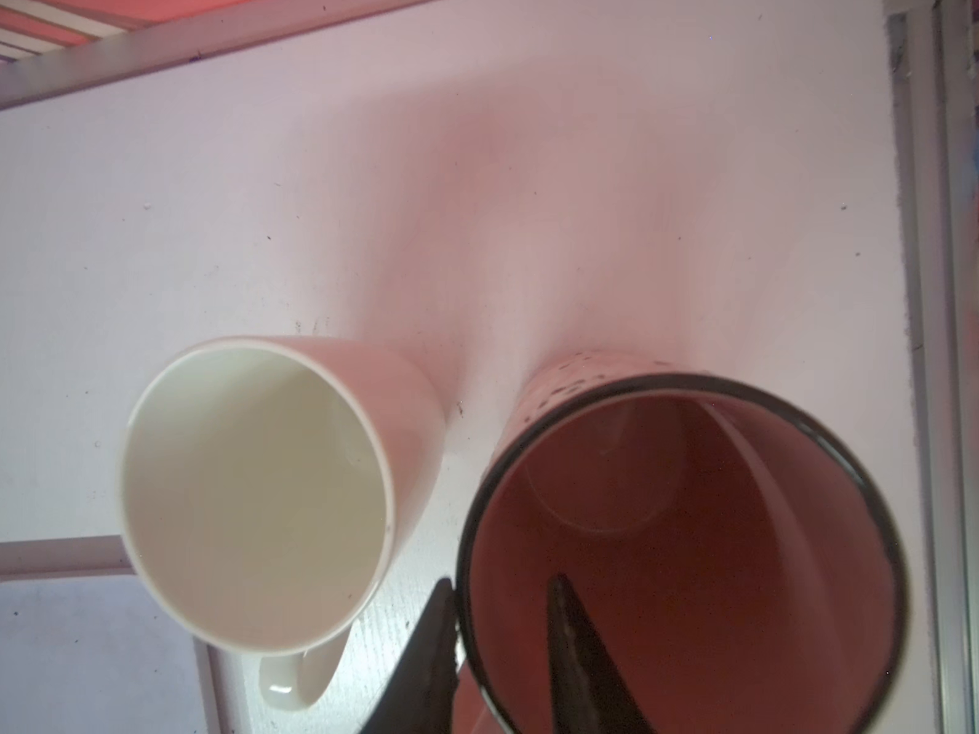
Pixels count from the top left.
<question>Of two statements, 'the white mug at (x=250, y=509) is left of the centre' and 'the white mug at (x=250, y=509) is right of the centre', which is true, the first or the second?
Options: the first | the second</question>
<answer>the first</answer>
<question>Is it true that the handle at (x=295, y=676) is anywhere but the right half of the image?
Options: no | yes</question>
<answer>yes</answer>
